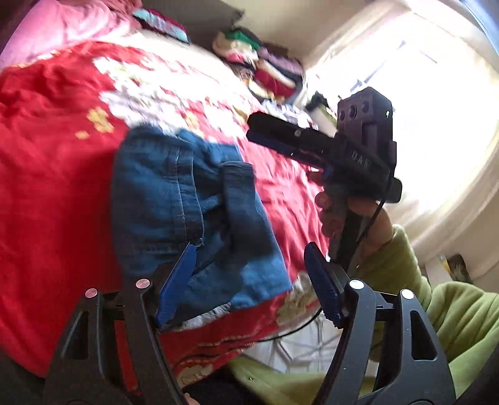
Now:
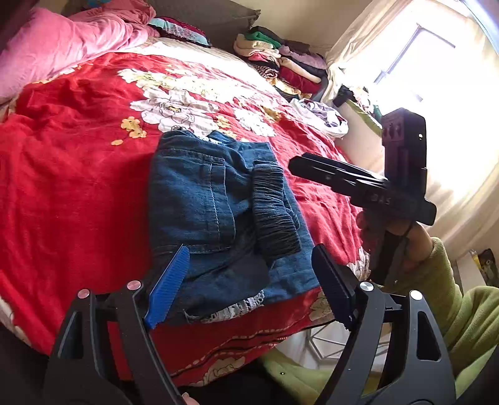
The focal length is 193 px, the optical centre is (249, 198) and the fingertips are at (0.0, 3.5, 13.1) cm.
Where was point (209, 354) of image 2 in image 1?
[176, 362]
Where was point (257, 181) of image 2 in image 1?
[226, 176]
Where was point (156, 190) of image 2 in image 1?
[120, 185]
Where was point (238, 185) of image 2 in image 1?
[207, 180]
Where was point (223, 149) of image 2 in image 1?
[190, 144]
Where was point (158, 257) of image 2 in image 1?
[123, 258]
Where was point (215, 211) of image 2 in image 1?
[181, 206]
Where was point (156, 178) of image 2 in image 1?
[120, 173]
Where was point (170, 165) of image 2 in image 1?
[135, 158]
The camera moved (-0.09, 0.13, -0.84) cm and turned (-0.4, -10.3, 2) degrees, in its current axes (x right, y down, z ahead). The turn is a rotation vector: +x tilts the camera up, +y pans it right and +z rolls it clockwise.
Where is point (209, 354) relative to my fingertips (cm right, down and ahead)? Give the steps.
In image 1: (176, 362)
Lens distortion: too large to triangulate
Depth by eye ~ 13.6 cm
Right of the camera ~ -3.8 cm
Down from the camera ~ 14.9 cm
Offset = (right, down, depth) - fingertips = (-3.8, 14.9, 13.6) - (0.0, 3.5, 13.1) = (-3.8, 11.4, 0.5) cm
Would the fingertips close on that exact spot? no
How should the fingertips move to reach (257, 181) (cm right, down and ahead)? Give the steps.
In image 1: (226, 176)
Lens distortion: small
Corrected for the turn = (226, 176) rotated by (0.4, 10.3, -2) degrees = (260, 175)
Disparity in y = 175 - 181 = -6 px, too small to triangulate
Depth by eye ~ 18.6 cm
Right of the camera = (x - centre x) * depth / focal length = (257 - 249) * 18.6 / 193 = 0.8 cm
Down from the camera = (y - centre y) * depth / focal length = (181 - 198) * 18.6 / 193 = -1.6 cm
Offset = (right, down, depth) - fingertips = (0.8, -1.6, 18.6) - (0.0, 3.5, 13.1) = (0.8, -5.1, 5.5) cm
Would the fingertips close on that exact spot? no
